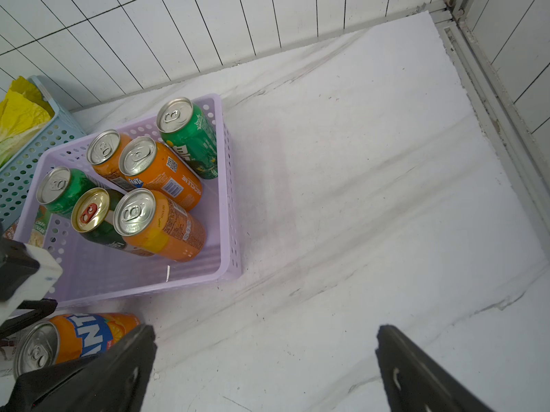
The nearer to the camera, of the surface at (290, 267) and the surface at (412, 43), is the surface at (290, 267).
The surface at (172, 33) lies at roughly 464 mm from the camera.
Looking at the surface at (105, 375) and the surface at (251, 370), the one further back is the surface at (251, 370).
